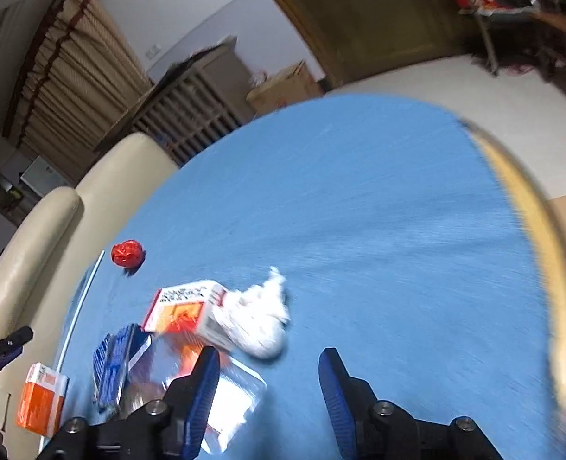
Can you tell me whether point 509,229 or point 422,80 is closer to the camera?
A. point 509,229
B. point 422,80
A
Point 345,51: more than 800 millimetres from the lens or not?
A. No
B. Yes
B
Say the depth of point 458,126.
A. 252 millimetres
B. 128 millimetres
A
In this picture, how far from the camera is point 198,222?
A. 249 millimetres
B. 410 millimetres
B
